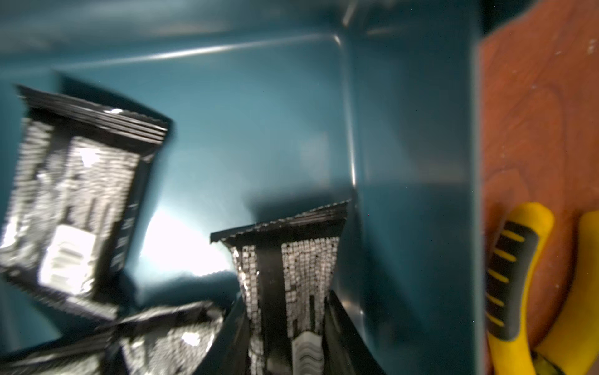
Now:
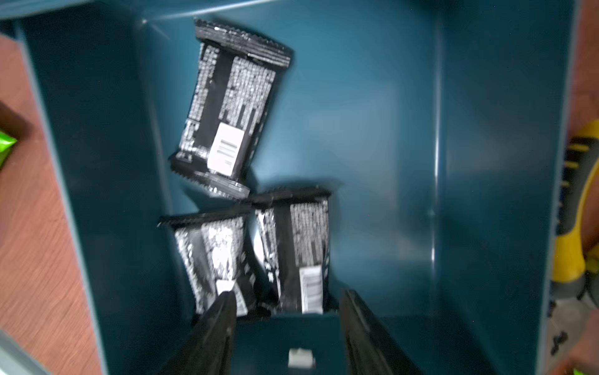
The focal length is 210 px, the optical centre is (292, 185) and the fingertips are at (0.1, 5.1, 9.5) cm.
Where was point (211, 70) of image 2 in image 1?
[41, 155]
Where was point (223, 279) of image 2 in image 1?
out of view
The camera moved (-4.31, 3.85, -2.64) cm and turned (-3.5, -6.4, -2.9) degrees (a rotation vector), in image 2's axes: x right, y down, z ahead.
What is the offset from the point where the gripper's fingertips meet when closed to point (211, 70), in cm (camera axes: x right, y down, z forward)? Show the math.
In image 1: (41, 155)
Lens distortion: small
With the camera's turn undone = (41, 155) rotated by (3.5, 6.4, 2.9) degrees = (91, 135)
Shift in x = 91 − 211 = -120 px
Pixels from centre = 91 − 292 = -201 px
Depth = (focal length × move right − pixels from centre × move ahead) / shift = (210 × (-4.31) − (-201) × (-2.64)) / (-120) = (-905.1 − 530.64) / (-120) = -1435.74 / (-120) = 12.0 cm
Right of the camera ≈ -4.6 cm
Down from the camera ≈ -6.1 cm
Offset = (right, down, depth) − fingertips = (-4.6, -6.1, 12.0) − (0.1, 5.1, 9.5) = (-4.7, -11.2, 2.5) cm
Between the fingers? no
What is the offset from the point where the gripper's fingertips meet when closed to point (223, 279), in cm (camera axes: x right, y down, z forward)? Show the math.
In image 1: out of view, so can't triangulate
Estimated depth ≈ 12.2 cm
Right of the camera ≈ -4.0 cm
Down from the camera ≈ 5.1 cm
Offset = (right, down, depth) − fingertips = (-4.0, 5.1, 12.2) − (0.1, 5.1, 9.5) = (-4.1, 0.0, 2.7) cm
Between the fingers? no
